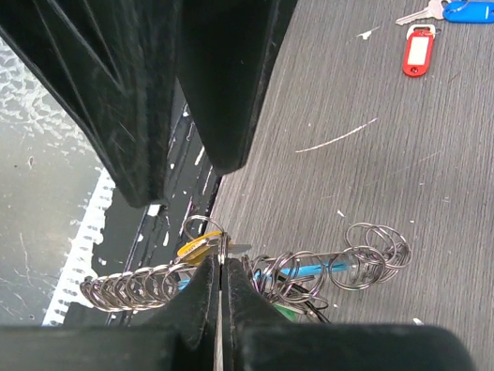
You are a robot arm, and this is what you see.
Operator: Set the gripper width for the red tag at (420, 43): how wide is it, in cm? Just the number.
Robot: 2.2
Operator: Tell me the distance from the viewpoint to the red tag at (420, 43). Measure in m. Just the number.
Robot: 0.344
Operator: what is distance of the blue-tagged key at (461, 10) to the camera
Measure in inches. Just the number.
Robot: 13.6
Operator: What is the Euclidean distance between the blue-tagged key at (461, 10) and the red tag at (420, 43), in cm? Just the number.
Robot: 5.2
